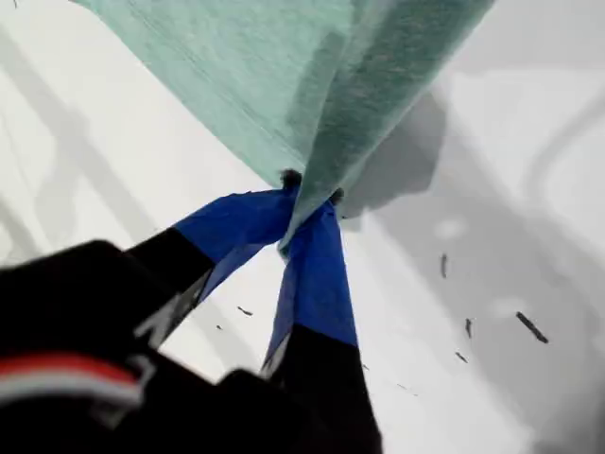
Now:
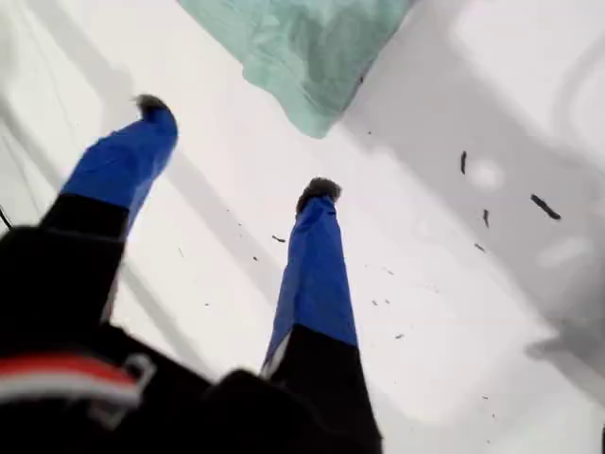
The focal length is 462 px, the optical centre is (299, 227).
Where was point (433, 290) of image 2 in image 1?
[409, 391]
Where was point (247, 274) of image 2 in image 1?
[209, 343]
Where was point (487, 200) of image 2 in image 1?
[472, 312]
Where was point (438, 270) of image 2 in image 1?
[415, 373]
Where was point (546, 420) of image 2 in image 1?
out of view
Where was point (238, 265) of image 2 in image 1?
[200, 332]
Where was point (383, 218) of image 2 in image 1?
[358, 312]
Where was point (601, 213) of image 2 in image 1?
[594, 344]
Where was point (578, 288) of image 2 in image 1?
[563, 412]
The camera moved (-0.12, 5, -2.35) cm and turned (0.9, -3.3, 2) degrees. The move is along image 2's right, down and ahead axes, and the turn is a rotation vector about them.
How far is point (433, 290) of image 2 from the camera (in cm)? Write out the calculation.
In image 1: (409, 391)
Lens distortion: small
Without the rotation = (409, 391) rotated by (-0.9, 3.3, -2) degrees = (444, 397)
Shift in y = 397 − 290 = 107 px
Pixels from centre = 397 − 227 = 170 px
Depth = (focal length × move down − pixels from centre × move ahead) ÷ shift = (462 × 5 − 170 × (-2.35)) ÷ 107 = (2310 − (-399.5)) ÷ 107 = 2709.5 ÷ 107 = 25.3 cm
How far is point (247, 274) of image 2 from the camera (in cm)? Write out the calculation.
In image 1: (209, 343)
Lens distortion: small
Without the rotation = (209, 343) rotated by (-0.9, 3.3, -2) degrees = (240, 352)
Shift in y = 352 − 274 = 78 px
Pixels from centre = 352 − 227 = 125 px
Depth = (focal length × move down − pixels from centre × move ahead) ÷ shift = (462 × 5 − 125 × (-2.35)) ÷ 78 = (2310 − (-293.75)) ÷ 78 = 2603.75 ÷ 78 = 33.4 cm
